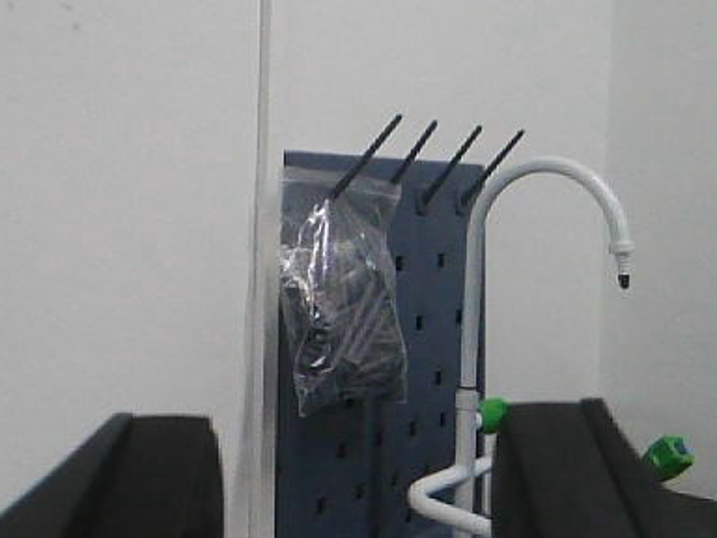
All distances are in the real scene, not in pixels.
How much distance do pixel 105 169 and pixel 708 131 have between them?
3.594 feet

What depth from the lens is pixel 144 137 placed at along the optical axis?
2.854 feet

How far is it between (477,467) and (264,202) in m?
0.388

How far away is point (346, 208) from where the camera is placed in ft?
3.402

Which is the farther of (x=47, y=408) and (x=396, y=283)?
(x=396, y=283)

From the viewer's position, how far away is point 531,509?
3.71 inches

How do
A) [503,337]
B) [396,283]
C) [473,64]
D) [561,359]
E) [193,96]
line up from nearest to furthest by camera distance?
[193,96] → [396,283] → [473,64] → [503,337] → [561,359]

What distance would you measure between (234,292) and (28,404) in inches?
9.74

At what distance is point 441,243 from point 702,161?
1.975 ft

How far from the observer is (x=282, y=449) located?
1.017 m

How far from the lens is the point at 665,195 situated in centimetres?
160.9

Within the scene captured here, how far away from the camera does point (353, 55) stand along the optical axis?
3.589ft

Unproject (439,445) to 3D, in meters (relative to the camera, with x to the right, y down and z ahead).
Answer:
(0.111, 0.238, 1.253)

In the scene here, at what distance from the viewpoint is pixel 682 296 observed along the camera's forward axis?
5.261 ft

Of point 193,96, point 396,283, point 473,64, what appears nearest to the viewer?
point 193,96

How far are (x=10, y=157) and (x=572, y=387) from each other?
114.2 centimetres

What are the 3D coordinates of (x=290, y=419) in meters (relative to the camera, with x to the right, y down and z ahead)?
(-0.073, 0.165, 1.017)

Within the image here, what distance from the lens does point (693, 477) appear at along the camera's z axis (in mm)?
1614

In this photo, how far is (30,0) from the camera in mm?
770

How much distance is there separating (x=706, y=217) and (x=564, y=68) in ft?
1.158

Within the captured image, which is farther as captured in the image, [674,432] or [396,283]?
[674,432]

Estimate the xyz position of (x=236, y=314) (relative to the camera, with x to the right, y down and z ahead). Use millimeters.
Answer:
(-128, 49, 980)
